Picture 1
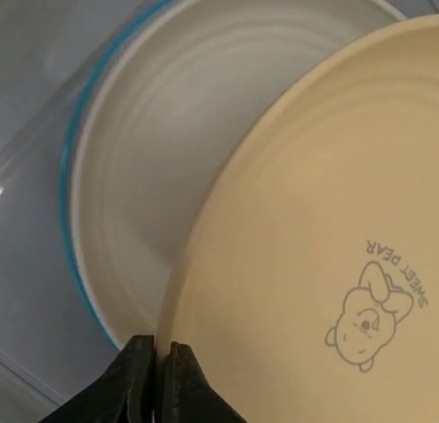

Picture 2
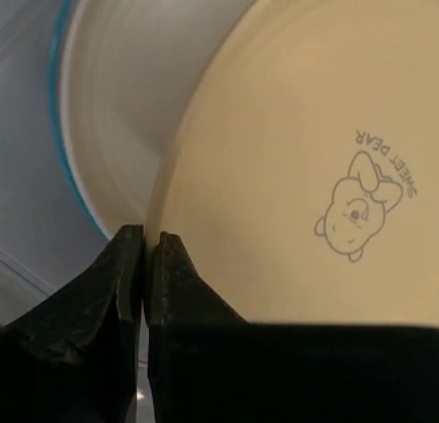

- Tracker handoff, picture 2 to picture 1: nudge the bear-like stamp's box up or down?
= down
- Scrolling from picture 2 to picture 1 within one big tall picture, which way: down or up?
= up
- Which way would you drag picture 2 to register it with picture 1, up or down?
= down
